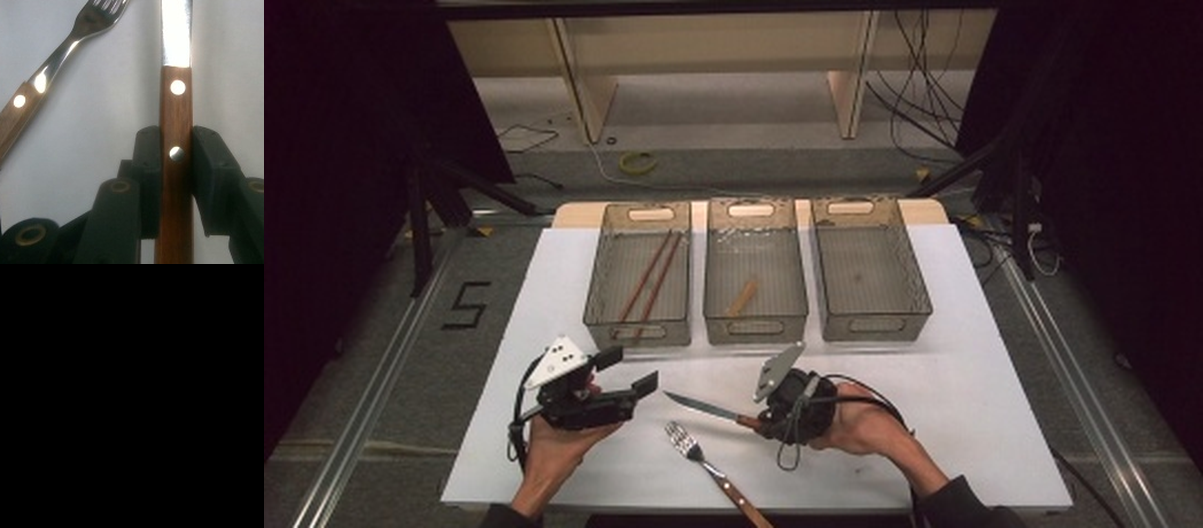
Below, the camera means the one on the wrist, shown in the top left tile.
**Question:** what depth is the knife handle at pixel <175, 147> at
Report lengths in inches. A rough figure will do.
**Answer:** 3

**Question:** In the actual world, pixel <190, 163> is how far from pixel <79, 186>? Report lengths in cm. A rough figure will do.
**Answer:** 7

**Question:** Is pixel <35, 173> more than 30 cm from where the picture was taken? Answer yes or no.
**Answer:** No

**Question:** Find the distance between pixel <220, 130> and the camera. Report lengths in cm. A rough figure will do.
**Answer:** 13

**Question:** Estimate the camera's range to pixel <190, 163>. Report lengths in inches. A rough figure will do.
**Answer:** 3

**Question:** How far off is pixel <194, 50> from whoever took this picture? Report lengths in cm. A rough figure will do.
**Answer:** 14

